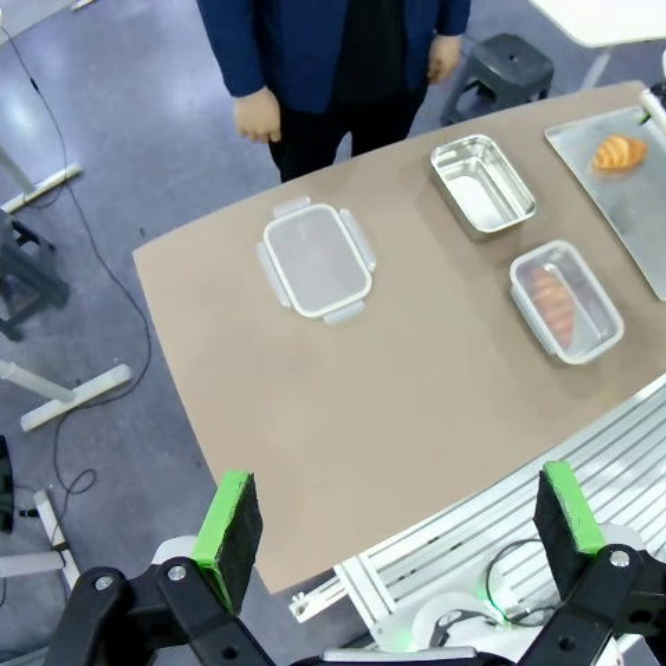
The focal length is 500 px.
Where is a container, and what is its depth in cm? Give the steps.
Pixel: (489, 197)
Edges: (456, 140), (507, 228)
Size in pixels = sqrt((507 - 456)^2 + (228 - 140)^2) = 102 px
Actual size ≈ 18.1 cm
Distance from the camera = focal length * actual size / size in pixels = 500 * 18.1 / 102 = 88.7 cm
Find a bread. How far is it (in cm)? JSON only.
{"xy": [622, 153], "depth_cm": 88.5}
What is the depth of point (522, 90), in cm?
160.9
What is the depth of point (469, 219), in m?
0.79
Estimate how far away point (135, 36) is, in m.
2.09
